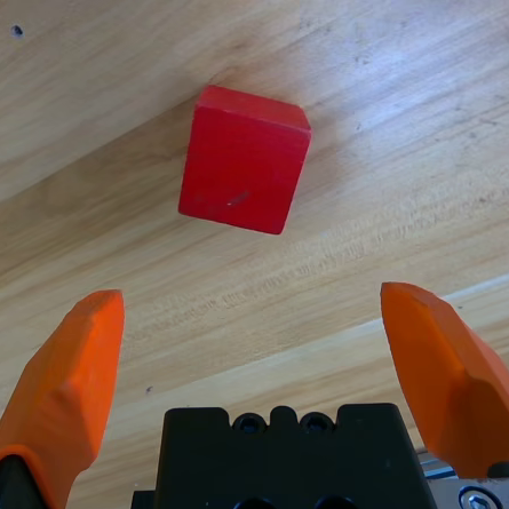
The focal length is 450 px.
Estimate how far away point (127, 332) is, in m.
0.249
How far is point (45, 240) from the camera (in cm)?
22.1
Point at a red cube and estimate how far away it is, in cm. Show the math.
Pixel: (244, 160)
Edge pixels: (188, 147), (299, 172)
Span in pixels = √((299 - 188)² + (172 - 147)²) = 114 px
Physical span ≈ 3.9 cm
Depth = focal length × physical span / span in pixels = 450 × 3.9 / 114 = 15.4 cm
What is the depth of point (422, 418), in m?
0.115
